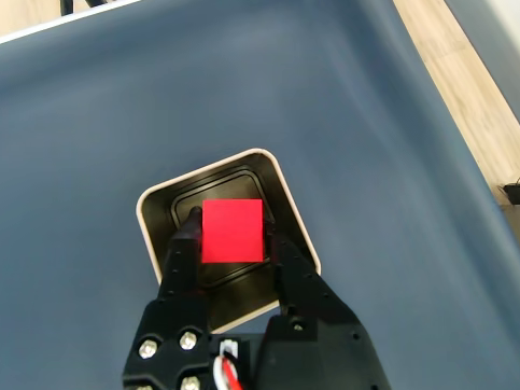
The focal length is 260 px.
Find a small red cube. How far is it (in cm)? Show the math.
Pixel: (232, 221)
Endpoints: (232, 199), (232, 262)
Apparent size = 262 - 199 = 63 px
Actual size ~ 3.4 cm
Distance from the camera = focal length * actual size / apparent size = 260 * 3.4 / 63 = 14.0 cm
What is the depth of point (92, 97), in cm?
20.6
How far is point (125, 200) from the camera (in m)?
0.196
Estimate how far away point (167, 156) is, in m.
0.203
